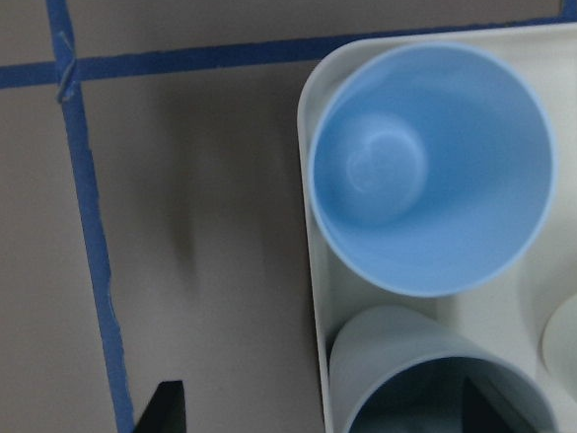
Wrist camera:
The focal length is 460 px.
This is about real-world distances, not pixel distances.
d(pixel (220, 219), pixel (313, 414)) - 4 in
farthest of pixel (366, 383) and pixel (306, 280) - pixel (306, 280)
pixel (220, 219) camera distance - 9 in
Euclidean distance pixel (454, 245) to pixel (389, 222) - 2 in
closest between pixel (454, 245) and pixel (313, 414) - pixel (454, 245)
